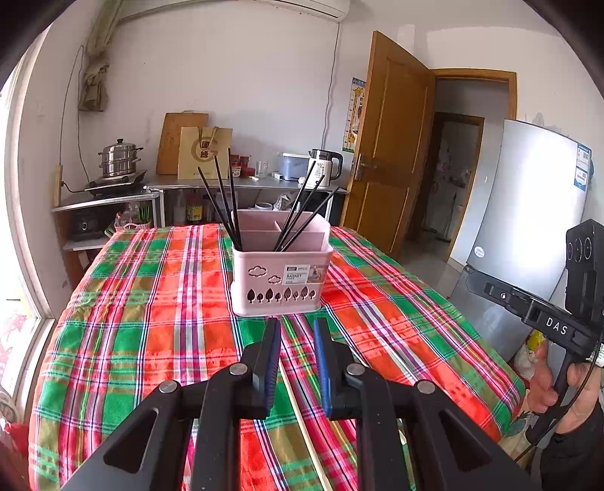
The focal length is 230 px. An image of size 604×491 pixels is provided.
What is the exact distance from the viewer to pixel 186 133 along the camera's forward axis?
3.407ft

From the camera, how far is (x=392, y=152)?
1.443m

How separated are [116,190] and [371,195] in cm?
162.3

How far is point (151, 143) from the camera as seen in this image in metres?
1.183

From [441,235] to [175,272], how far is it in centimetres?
415.9

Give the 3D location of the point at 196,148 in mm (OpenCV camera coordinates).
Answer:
(-587, -662, 1115)

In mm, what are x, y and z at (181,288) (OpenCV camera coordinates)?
(-206, 42, 367)

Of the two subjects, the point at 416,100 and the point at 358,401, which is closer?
the point at 358,401

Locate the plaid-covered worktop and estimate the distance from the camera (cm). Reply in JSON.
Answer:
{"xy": [150, 320], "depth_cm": 28.9}

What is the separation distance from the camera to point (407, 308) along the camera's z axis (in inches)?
16.35

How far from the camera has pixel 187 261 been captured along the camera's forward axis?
0.452 meters

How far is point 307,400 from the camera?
235 millimetres

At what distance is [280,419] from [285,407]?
16 millimetres

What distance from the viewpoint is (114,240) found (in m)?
0.464

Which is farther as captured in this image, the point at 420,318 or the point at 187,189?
the point at 187,189

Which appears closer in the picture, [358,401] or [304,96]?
[358,401]

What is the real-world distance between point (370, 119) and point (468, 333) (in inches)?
54.29

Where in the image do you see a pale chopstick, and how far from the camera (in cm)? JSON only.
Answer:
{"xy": [297, 412], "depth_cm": 21.8}

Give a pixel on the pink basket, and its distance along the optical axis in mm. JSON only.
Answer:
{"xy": [282, 280], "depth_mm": 338}

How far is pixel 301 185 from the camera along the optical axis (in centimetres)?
139.4
